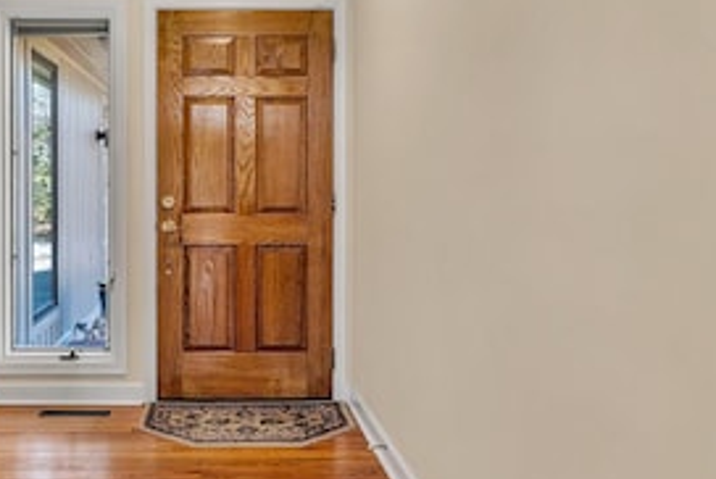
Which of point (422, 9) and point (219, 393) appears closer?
point (422, 9)

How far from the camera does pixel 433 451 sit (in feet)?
8.78

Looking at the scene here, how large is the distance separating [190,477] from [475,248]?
5.12ft

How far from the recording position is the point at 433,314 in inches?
106

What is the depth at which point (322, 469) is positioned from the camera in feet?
10.7

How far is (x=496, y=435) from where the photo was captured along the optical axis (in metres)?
2.06

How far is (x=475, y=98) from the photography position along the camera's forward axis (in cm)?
220

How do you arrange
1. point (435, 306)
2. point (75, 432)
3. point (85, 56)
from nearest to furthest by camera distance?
1. point (435, 306)
2. point (75, 432)
3. point (85, 56)

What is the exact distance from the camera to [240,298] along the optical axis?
4189 mm

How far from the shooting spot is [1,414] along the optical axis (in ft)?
12.4

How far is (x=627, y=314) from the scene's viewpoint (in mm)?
1414

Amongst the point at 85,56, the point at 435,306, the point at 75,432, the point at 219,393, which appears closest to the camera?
the point at 435,306

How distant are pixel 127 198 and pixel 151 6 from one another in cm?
98

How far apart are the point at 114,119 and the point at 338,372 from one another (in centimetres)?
173

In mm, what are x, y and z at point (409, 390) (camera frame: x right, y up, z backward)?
(165, -539, -3026)

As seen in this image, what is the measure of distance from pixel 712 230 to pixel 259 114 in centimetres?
318

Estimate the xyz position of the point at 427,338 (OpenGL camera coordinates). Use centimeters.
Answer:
(21, -32, -275)

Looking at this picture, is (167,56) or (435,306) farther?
(167,56)

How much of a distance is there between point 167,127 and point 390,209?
54.0 inches

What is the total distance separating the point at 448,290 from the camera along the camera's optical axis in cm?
250

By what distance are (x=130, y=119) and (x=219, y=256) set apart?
33.0 inches

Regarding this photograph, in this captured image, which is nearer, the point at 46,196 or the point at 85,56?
the point at 46,196

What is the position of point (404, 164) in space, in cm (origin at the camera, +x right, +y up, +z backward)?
(16, 29, -310)
